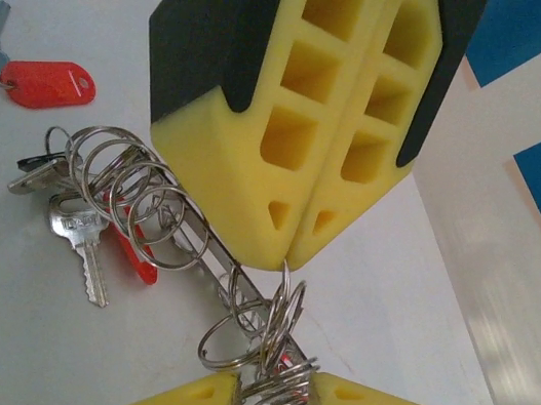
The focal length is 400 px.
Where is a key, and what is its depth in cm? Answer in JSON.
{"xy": [81, 226], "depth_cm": 18.2}
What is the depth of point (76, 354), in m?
0.16
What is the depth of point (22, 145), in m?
0.18
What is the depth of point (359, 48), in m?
0.07
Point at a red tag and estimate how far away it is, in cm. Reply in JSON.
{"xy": [42, 84], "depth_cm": 19.1}
